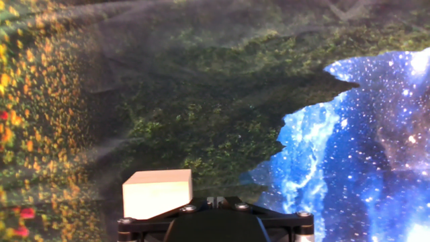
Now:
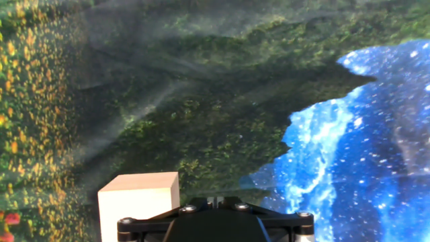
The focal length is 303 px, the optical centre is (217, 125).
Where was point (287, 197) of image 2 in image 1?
[284, 192]
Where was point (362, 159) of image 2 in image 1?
[349, 156]
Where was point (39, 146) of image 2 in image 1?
[53, 144]
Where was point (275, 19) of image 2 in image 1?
[269, 32]
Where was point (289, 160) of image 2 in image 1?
[284, 158]
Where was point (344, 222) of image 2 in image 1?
[334, 215]
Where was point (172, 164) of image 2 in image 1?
[177, 162]
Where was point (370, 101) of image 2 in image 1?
[354, 105]
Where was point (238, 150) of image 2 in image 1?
[238, 149]
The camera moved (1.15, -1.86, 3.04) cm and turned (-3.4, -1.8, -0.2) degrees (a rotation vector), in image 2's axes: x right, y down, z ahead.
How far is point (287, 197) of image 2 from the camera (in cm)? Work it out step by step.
In image 1: (284, 192)
Lens distortion: small
Without the rotation = (284, 192) rotated by (3.4, 1.8, 0.2) degrees = (293, 174)
Disparity in y = 174 - 197 = -23 px
Pixels from centre = 174 - 125 = 49 px
Depth = (focal length * move down - pixels from centre * move ahead) / disparity = (303 * (-1.86) - 49 * 3.04) / (-23) = (-563.58 - 148.96) / (-23) = -712.54 / (-23) = 31.0 cm
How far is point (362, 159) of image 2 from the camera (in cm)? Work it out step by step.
In image 1: (349, 156)
Lens distortion: small
Without the rotation = (349, 156) rotated by (3.4, 1.8, 0.2) degrees = (360, 139)
Disparity in y = 139 - 159 = -20 px
Pixels from centre = 139 - 125 = 14 px
Depth = (focal length * move down - pixels from centre * move ahead) / disparity = (303 * (-1.86) - 14 * 3.04) / (-20) = (-563.58 - 42.56) / (-20) = -606.14 / (-20) = 30.3 cm
